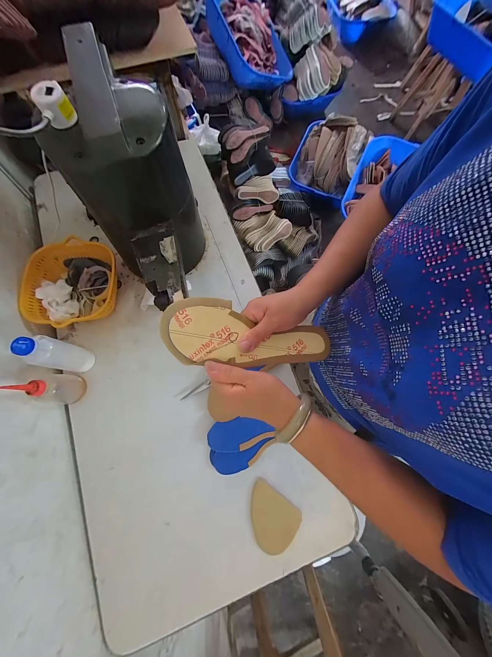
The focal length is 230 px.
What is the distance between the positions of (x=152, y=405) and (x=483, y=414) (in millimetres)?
559

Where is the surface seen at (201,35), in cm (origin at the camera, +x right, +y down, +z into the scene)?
(-30.3, -200.6, 157.2)

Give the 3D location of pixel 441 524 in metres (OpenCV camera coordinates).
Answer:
(0.192, 0.192, 0.224)

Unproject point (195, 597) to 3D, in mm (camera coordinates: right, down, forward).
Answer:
(-98, 524, 447)

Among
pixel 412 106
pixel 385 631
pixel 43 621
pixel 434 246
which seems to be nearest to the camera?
pixel 434 246

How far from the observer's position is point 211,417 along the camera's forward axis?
1.703 feet

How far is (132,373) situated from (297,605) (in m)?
1.440

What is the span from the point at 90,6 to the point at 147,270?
2.035ft

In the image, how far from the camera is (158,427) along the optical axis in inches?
20.88

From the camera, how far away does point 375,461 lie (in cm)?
26.3

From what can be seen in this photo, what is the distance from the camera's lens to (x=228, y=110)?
165.5 cm

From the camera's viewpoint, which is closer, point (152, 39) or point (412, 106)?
point (152, 39)

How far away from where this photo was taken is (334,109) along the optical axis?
1.939 metres

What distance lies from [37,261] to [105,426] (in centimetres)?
43.3

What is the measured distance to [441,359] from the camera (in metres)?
0.172

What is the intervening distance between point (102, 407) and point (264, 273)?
1.048 meters

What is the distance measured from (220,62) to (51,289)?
6.293 feet

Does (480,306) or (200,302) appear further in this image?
(200,302)

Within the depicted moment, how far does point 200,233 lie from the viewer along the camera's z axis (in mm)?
616

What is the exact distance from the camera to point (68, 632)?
1.224 ft

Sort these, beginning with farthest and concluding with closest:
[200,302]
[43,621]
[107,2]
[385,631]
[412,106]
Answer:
[412,106] → [385,631] → [107,2] → [43,621] → [200,302]

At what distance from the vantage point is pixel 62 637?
1.186ft

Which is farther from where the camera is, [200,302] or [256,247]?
[256,247]
